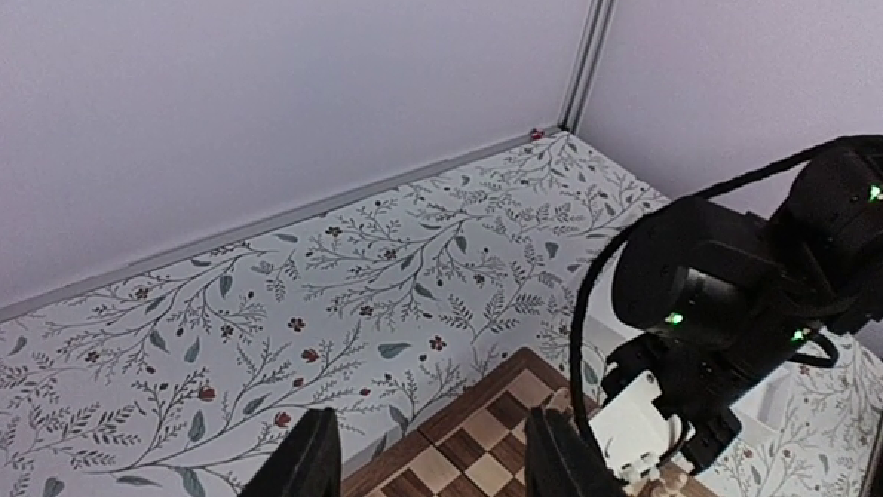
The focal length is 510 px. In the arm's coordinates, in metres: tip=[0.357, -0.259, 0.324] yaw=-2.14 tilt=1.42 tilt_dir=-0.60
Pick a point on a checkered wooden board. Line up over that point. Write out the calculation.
Checkered wooden board: at (451, 479)
Spot straight below the gripper: below the picture
Error right in the picture ≈ 0.061 m
Error up in the picture ≈ 0.105 m
Picture right, in the arm's axes = (cos(yaw), sin(yaw)) = (cos(-2.14), sin(-2.14)) = (-0.539, -0.842)
Picture up, in the arm's axes = (-sin(yaw), cos(yaw)) = (0.842, -0.539)
Move = error right × picture right + error up × picture up = 0.061 × (-0.539, -0.842) + 0.105 × (0.842, -0.539) = (0.056, -0.108) m
Target = tip + move = (0.357, -0.259) + (0.056, -0.108) = (0.413, -0.367) m
Length of the move = √(0.056² + (-0.108)²) = 0.122 m
Lined up to begin with (within 0.02 m)? 0.122 ≥ 0.02, so no
